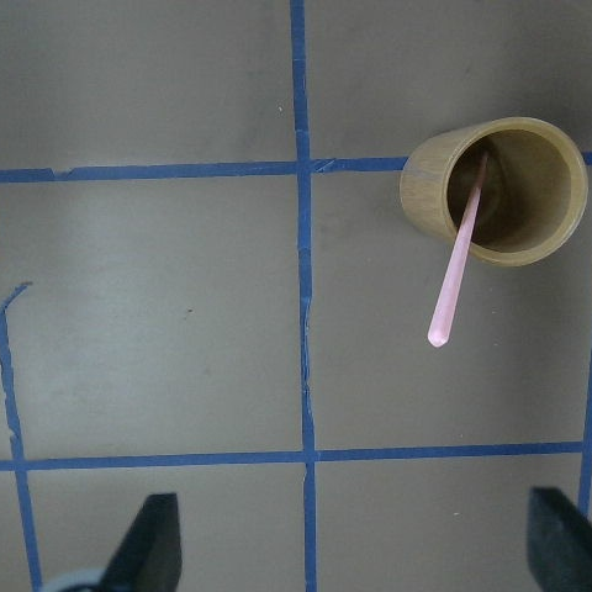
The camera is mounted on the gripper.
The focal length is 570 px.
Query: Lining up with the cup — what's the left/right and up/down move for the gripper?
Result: 136 mm to the right; 96 mm up
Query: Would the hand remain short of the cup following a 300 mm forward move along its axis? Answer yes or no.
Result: no
